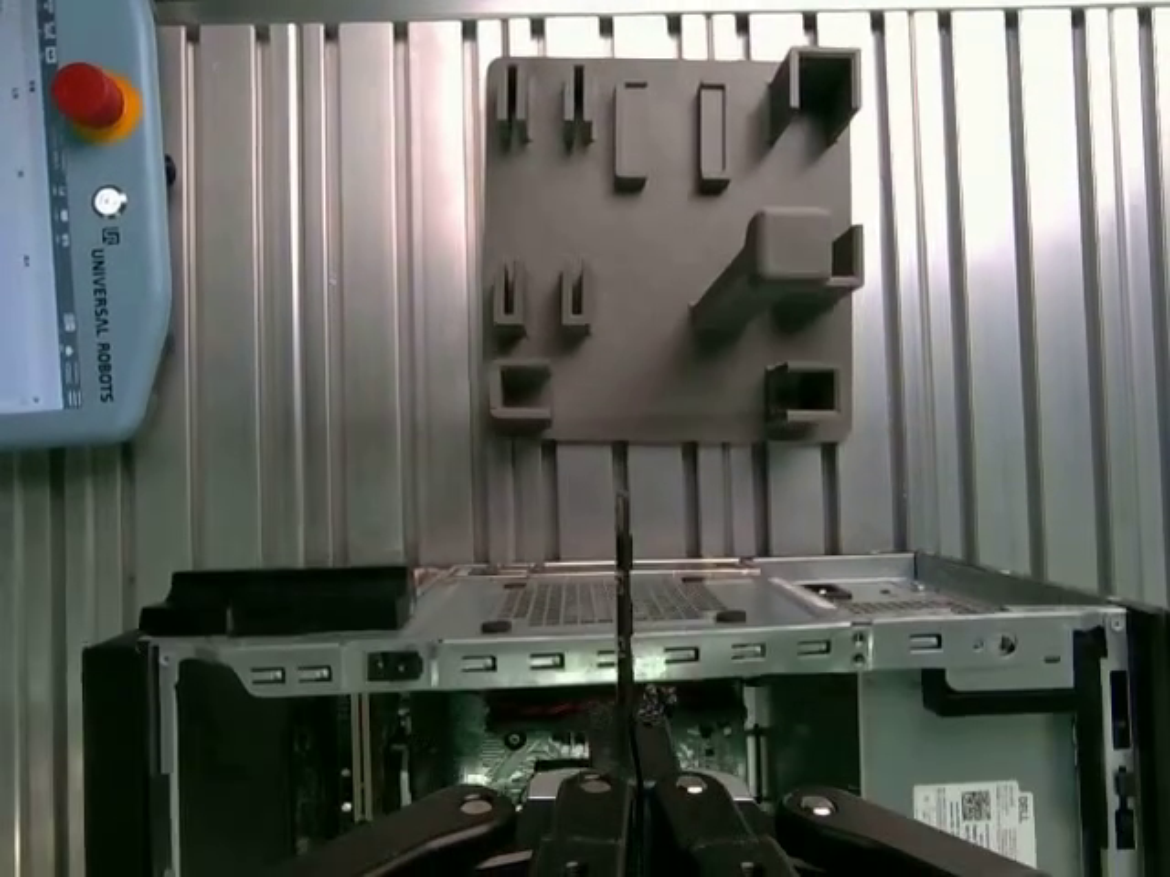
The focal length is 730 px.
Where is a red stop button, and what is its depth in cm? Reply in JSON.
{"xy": [86, 95], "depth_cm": 35.1}
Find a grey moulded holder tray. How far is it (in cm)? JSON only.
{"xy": [671, 238], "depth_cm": 40.6}
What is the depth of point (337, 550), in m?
0.40
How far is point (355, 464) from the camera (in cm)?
40.6
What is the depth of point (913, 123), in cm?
41.9
